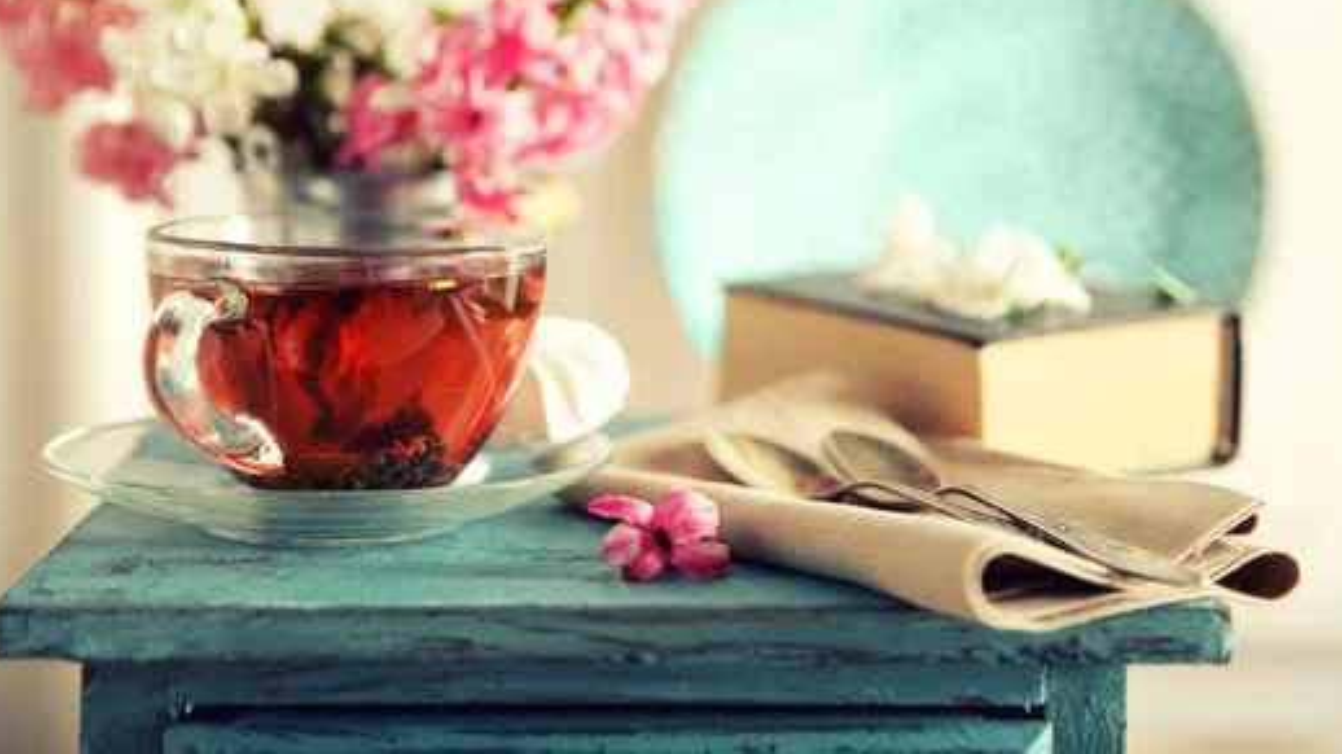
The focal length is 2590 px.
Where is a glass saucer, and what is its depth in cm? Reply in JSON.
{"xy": [301, 514], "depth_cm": 60.4}
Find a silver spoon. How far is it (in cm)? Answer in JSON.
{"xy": [830, 488], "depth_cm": 67.5}
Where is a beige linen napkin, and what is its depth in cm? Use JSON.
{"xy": [939, 540], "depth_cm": 56.5}
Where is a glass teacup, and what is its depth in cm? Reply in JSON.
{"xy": [338, 340], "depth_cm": 59.5}
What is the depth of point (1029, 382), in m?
0.716
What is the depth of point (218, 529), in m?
0.615
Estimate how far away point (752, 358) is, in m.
0.796
